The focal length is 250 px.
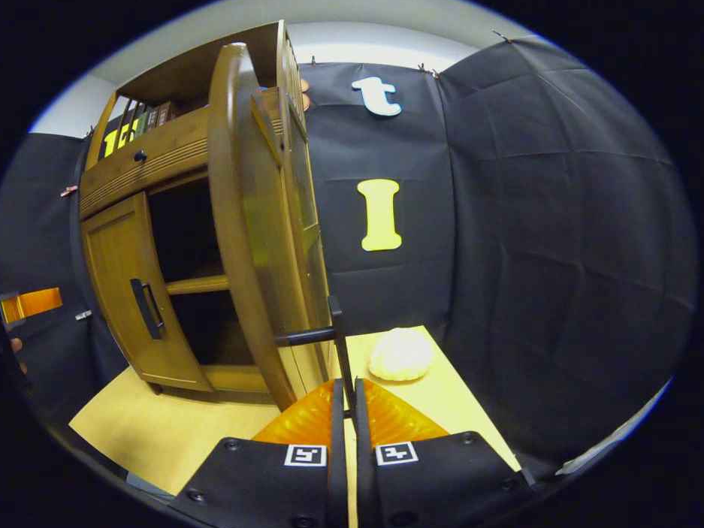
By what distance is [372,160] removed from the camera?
90.3 cm

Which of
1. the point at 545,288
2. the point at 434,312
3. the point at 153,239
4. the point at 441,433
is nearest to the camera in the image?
the point at 441,433

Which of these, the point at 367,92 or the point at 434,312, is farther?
the point at 434,312

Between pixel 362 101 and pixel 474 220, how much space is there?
2.487 ft

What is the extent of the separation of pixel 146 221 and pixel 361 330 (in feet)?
3.242

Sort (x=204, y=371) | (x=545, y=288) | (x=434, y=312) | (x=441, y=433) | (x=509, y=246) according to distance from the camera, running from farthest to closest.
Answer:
1. (x=434, y=312)
2. (x=509, y=246)
3. (x=545, y=288)
4. (x=204, y=371)
5. (x=441, y=433)

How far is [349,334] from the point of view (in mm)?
1083

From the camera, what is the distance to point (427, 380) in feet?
1.760

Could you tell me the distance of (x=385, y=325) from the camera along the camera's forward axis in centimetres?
110.8

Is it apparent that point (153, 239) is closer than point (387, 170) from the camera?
Yes

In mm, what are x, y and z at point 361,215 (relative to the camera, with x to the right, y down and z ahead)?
(41, -224, 955)

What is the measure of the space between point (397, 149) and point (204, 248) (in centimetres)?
87.0

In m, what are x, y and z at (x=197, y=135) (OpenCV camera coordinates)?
(-0.260, -0.255, 0.293)

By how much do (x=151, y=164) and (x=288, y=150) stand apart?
0.893 feet

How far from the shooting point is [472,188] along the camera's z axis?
34.53 inches

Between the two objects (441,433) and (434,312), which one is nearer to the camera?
(441,433)

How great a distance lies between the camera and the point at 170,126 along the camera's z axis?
0.919 ft

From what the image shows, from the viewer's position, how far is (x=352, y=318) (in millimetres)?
1064

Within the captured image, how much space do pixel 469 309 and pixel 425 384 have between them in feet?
2.023

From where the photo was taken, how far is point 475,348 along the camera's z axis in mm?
964

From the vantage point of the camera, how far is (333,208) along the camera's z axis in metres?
0.926

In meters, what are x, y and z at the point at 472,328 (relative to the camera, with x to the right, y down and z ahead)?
(0.569, 0.335, 0.986)

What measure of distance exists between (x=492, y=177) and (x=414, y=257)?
51.9 centimetres
